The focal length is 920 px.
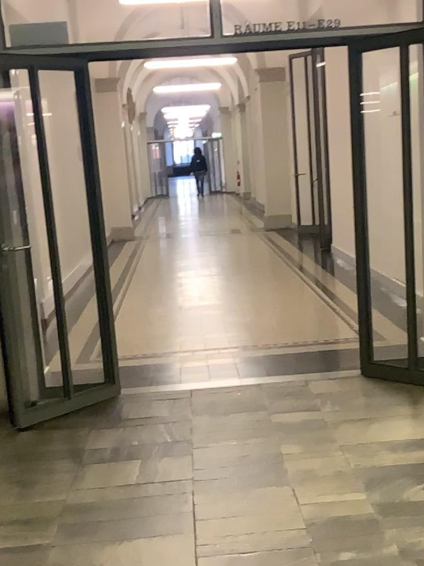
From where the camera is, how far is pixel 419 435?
4731mm

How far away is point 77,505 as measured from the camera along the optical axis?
4.11 metres

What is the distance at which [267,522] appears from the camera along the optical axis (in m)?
3.77

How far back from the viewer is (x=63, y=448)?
16.1 ft
